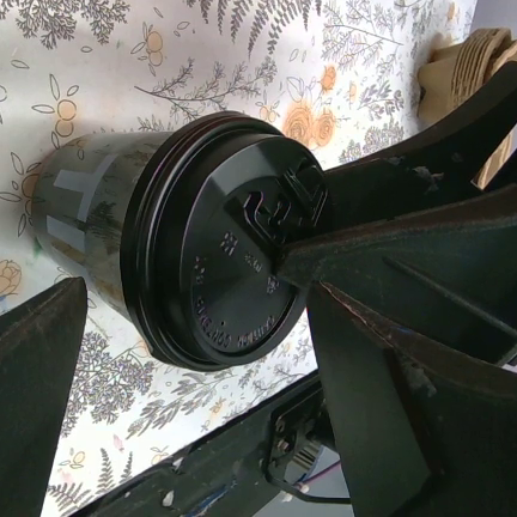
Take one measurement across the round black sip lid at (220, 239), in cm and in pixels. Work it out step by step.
Physical size ~ 8.5 cm
Edge pixels: (185, 366), (254, 119)
Size in the image = sqrt((254 - 185)**2 + (366 - 119)**2) = 256 px
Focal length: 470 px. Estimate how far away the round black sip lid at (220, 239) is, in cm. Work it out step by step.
Depth = focal length * physical size / size in the image = 470 * 8.5 / 256 = 15.6 cm
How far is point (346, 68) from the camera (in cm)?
38.2
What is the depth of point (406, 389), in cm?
7.9
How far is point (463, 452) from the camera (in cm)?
6.2
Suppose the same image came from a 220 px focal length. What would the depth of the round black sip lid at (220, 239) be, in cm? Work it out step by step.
Depth = focal length * physical size / size in the image = 220 * 8.5 / 256 = 7.3 cm
